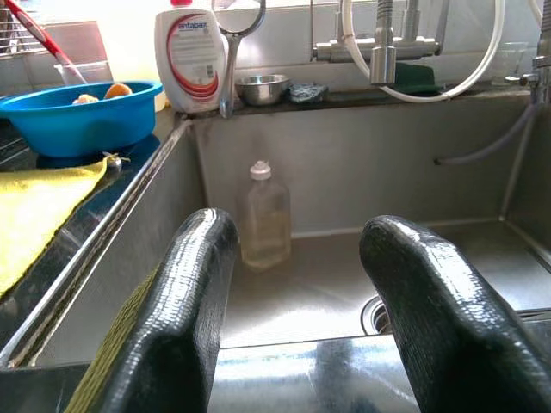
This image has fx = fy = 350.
(1) I'm curious how wide the bottle located at (264, 208) is.
Solution: About 0.079 metres.
